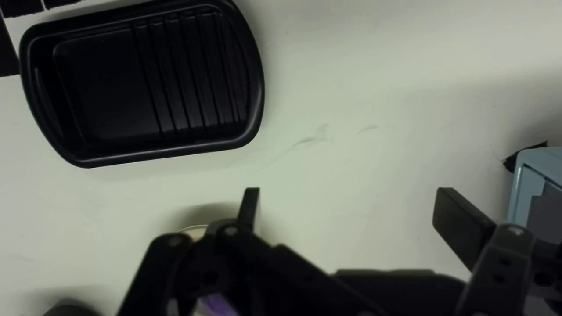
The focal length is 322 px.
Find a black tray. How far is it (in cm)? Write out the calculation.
Position in the image: (106, 87)
Endpoints: (25, 96), (262, 65)
Apparent size = √((262 − 25)² + (96 − 65)²) = 239 px
True size ≈ 25.5 cm
Depth = focal length × true size / apparent size = 322 × 25.5 / 239 = 34.4 cm
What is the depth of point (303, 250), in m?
0.41
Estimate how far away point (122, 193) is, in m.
0.41
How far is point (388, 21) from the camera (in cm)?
31.2
